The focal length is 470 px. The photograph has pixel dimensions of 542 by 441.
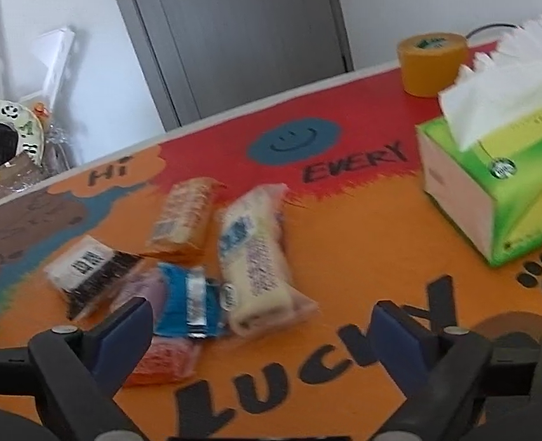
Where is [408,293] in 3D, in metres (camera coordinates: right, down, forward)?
(0.082, 0.044, 0.274)

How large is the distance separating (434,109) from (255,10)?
1549 mm

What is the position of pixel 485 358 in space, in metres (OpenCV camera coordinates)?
(0.041, 0.027, 0.082)

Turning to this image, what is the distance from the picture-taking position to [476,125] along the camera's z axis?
0.263 m

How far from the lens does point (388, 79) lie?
533 millimetres

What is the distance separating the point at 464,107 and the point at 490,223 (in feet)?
0.241

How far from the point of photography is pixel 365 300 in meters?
0.279

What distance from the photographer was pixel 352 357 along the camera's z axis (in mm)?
248

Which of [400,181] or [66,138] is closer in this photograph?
[400,181]

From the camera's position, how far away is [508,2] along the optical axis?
2.653 ft

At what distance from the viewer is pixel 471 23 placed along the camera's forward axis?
3.205ft

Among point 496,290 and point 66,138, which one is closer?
point 496,290

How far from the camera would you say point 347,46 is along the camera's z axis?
1.949m

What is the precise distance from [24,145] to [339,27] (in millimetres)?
1364

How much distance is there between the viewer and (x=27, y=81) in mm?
1714

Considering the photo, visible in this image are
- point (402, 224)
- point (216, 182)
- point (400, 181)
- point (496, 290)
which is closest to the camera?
point (496, 290)

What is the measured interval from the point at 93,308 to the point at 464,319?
0.242m

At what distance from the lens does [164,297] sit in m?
0.288

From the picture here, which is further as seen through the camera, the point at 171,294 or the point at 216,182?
the point at 216,182

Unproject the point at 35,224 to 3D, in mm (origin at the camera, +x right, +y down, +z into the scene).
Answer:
(-255, 7, 473)

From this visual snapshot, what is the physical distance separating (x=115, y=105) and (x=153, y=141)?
4.750 feet

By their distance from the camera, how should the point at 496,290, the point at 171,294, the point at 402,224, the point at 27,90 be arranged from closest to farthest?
the point at 496,290
the point at 171,294
the point at 402,224
the point at 27,90

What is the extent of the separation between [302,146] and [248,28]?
60.88 inches
